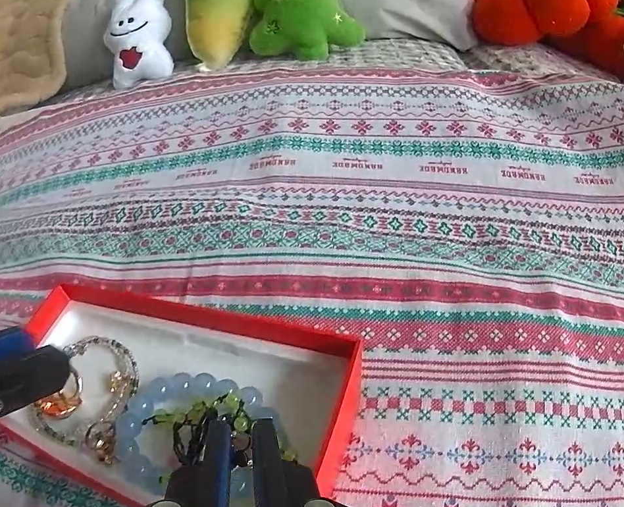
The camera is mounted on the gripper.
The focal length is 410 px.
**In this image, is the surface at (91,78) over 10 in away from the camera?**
Yes.

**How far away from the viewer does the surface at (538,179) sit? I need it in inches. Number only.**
11.8

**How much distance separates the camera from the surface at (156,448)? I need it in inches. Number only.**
5.6

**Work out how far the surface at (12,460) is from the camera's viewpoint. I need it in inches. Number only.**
6.6

